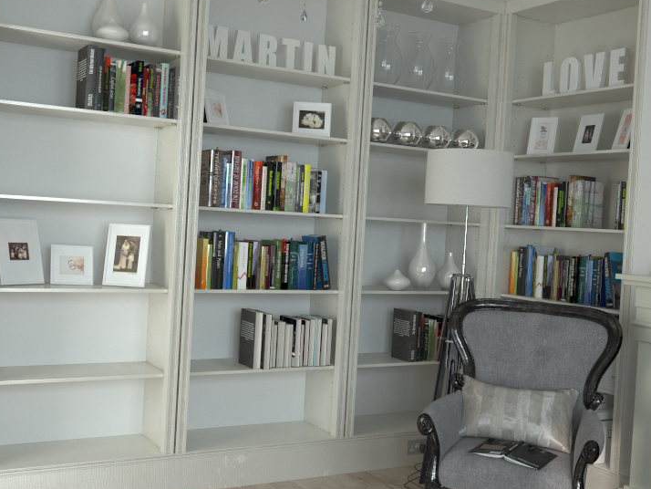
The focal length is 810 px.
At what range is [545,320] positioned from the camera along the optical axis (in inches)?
152

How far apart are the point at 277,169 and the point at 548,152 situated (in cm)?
162

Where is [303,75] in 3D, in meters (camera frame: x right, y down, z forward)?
(-0.12, -0.89, 4.23)

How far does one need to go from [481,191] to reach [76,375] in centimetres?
210

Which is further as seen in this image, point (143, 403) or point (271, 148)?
point (271, 148)

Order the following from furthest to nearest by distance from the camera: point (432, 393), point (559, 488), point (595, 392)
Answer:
1. point (432, 393)
2. point (595, 392)
3. point (559, 488)

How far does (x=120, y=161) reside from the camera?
4.04m

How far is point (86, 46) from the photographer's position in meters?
3.62

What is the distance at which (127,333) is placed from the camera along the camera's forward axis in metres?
4.11

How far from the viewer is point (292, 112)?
4538 mm

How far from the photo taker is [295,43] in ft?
14.0

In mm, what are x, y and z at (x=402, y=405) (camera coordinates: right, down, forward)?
(475, 997, 5057)

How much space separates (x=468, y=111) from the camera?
5027 millimetres

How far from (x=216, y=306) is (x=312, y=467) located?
38.9 inches

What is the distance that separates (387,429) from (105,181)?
6.84 feet

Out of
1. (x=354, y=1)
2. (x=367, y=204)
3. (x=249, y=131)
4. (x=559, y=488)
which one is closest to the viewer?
(x=559, y=488)

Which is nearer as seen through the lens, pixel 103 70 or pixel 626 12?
pixel 103 70

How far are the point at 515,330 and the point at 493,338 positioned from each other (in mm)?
110

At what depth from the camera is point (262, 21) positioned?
4.41 metres

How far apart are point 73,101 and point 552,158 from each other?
2.65m

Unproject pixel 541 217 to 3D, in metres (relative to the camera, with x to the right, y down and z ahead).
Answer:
(1.23, -0.15, 4.71)

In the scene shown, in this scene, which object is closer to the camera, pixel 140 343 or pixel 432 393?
pixel 140 343

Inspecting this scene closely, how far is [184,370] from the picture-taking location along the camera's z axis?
3.88m
